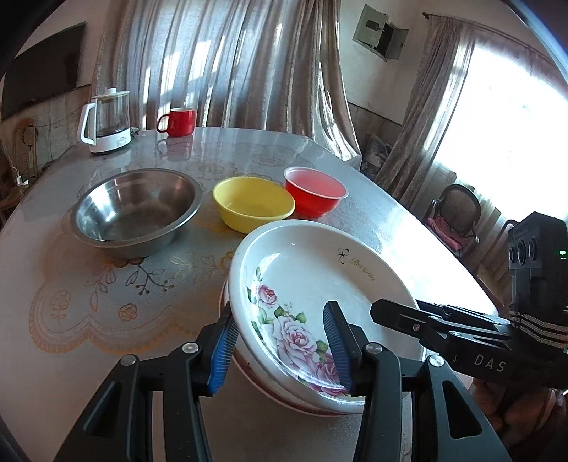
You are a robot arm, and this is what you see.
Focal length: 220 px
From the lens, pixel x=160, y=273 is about 0.212 m away.
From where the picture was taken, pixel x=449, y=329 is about 0.093 m away.
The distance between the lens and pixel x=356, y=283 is 0.183 m.
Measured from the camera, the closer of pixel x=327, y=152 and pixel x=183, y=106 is pixel x=327, y=152.
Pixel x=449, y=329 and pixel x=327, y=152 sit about 0.759 m from each other.
